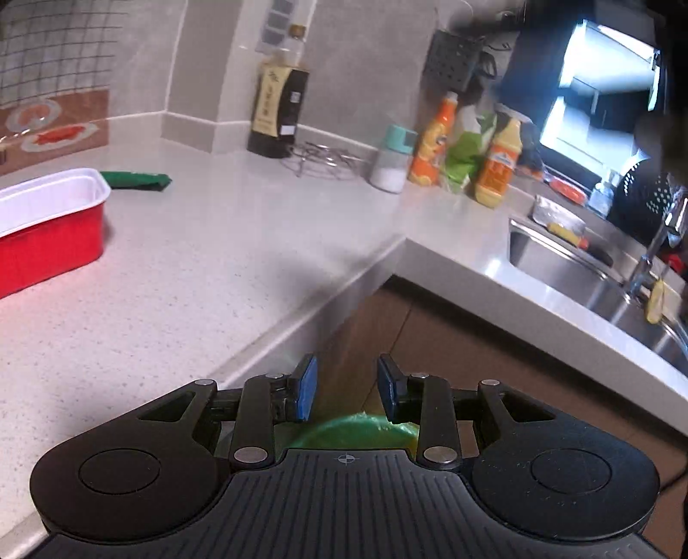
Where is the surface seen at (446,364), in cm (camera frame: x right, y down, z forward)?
(14.7, 11.7, 43.9)

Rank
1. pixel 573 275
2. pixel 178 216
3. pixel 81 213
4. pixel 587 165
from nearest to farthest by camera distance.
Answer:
pixel 81 213 → pixel 178 216 → pixel 573 275 → pixel 587 165

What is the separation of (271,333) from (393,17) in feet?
2.01

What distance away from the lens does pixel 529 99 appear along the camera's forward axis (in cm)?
74.0

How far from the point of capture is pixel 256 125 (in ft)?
1.78

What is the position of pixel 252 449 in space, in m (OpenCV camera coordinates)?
(-0.020, 0.037, 0.062)

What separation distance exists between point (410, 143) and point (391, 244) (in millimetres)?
255

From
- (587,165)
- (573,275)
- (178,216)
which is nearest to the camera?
(178,216)

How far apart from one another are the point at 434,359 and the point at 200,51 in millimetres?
696

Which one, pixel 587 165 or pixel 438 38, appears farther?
pixel 587 165

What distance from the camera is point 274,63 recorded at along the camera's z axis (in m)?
0.47

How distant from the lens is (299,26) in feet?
1.43

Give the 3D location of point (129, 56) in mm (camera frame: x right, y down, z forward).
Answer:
(-421, -445, 398)

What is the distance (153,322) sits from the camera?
0.18 m

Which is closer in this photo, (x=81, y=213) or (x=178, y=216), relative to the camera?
(x=81, y=213)

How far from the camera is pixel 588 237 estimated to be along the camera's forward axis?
2.242 feet

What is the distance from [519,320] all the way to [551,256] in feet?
1.47

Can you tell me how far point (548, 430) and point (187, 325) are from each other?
0.631 ft

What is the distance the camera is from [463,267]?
361 millimetres

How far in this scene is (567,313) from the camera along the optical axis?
0.33 m

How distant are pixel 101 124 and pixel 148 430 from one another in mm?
653

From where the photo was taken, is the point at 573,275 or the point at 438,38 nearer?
the point at 438,38

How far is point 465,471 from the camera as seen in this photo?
5.6 centimetres
